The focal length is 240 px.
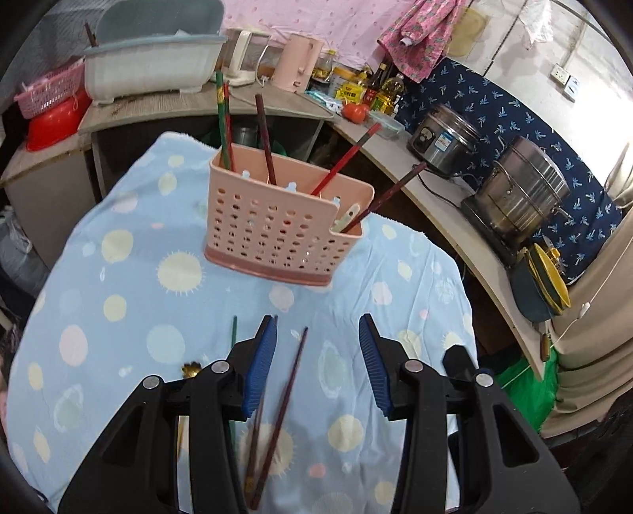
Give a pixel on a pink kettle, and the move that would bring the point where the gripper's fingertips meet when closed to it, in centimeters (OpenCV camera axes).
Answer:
[297,63], offset (-7.4, -75.4, 56.6)

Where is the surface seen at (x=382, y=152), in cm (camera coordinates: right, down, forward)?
(22.6, -35.8, 76.5)

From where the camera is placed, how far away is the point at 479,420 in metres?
0.049

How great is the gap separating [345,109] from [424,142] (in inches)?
13.41

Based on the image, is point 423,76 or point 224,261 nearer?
point 224,261

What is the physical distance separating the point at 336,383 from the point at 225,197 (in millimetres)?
252

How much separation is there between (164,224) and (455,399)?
15.12 inches

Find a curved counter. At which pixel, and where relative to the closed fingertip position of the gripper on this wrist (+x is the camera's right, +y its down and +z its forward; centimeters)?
[455, 222], offset (42.4, -14.2, 52.5)

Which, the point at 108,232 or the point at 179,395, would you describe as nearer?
the point at 179,395

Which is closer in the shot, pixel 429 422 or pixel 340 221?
pixel 429 422

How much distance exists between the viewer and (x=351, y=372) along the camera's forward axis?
0.288m

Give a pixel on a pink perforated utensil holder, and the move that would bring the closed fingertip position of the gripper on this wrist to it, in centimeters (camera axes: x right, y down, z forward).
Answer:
(277, 233), offset (-4.4, -6.1, 14.1)

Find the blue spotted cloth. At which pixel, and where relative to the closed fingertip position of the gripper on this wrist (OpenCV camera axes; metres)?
(119, 301), offset (-0.243, 0.020, 0.093)

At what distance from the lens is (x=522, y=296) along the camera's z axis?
20.38 inches

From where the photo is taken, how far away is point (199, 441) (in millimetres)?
43

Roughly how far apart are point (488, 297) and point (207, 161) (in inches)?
32.58

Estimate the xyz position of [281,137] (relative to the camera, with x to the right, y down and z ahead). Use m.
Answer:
(-0.151, -0.499, 0.929)

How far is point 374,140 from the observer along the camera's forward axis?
81.5 centimetres

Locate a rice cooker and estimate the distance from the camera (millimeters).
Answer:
(443, 138), 767 millimeters

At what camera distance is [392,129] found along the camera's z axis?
0.839m

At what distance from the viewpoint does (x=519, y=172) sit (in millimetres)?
522

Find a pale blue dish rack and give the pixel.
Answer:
(154,59)

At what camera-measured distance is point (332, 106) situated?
82.7 centimetres
